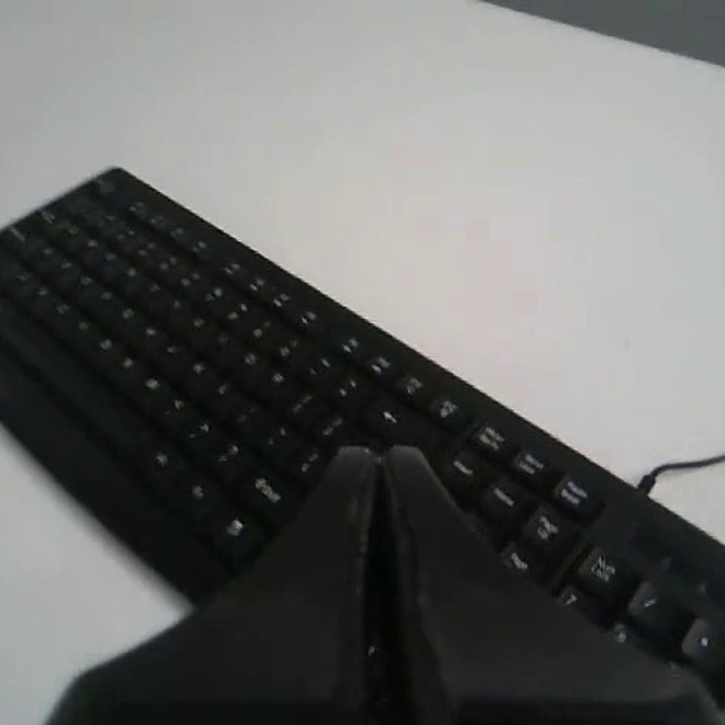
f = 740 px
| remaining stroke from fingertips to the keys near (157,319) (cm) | 24 |
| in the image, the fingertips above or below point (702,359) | below |
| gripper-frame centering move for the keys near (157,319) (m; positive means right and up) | [-0.10, -0.05] |
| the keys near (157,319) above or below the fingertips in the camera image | above |
